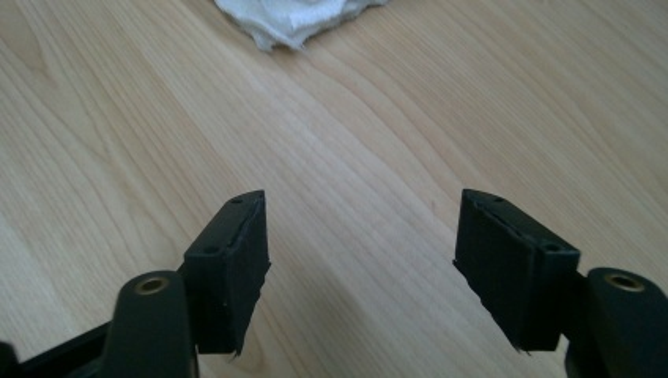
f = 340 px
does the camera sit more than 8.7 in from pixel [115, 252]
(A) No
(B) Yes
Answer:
(A)
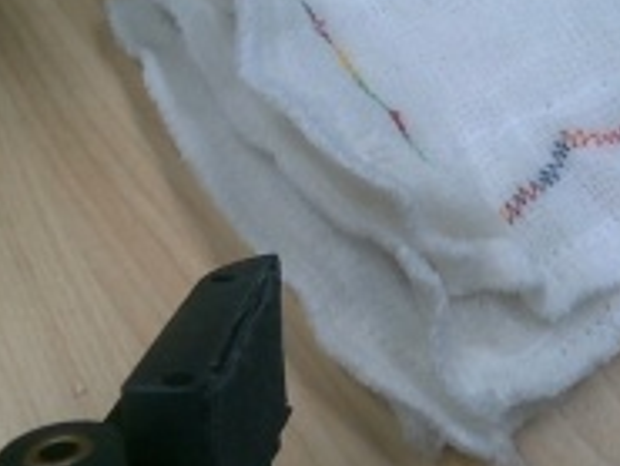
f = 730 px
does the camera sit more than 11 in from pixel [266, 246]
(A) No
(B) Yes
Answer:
(A)
